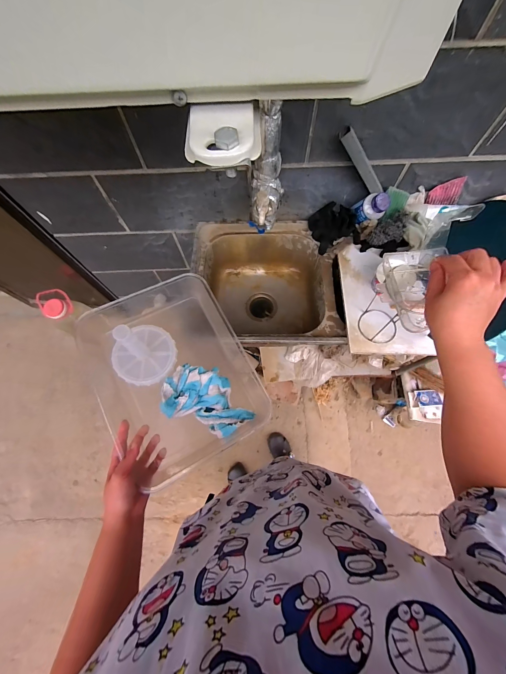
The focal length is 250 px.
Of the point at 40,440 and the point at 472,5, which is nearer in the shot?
the point at 472,5

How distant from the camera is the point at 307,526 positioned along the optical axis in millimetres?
245

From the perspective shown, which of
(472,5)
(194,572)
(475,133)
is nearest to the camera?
(194,572)

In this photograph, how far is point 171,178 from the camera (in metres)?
0.653

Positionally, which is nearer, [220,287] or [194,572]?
[194,572]

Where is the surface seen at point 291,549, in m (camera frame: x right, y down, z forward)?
(0.034, 0.191, 0.229)

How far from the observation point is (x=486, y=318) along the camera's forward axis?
0.309 m

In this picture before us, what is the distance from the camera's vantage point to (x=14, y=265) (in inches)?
47.38

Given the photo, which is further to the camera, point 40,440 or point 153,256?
point 40,440

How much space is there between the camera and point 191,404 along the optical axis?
0.481 meters

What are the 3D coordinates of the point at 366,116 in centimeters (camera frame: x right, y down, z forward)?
(23.5, -45.8, 52.7)

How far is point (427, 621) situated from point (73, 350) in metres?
1.510

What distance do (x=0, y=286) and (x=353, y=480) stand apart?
1.664 meters

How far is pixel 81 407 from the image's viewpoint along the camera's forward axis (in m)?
1.288

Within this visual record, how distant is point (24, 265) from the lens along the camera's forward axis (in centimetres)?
122.9

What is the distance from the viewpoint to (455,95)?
0.496 m

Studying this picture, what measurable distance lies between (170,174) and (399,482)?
1.397 meters

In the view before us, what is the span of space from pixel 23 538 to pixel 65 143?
58.60 inches

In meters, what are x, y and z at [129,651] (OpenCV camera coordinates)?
(-0.095, 0.243, 0.196)

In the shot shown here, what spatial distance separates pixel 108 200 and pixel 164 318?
0.410 metres

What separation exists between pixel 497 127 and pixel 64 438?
1.866 metres

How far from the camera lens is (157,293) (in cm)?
112.9

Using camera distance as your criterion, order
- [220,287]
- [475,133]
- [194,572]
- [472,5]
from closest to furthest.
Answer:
[194,572] < [472,5] < [475,133] < [220,287]
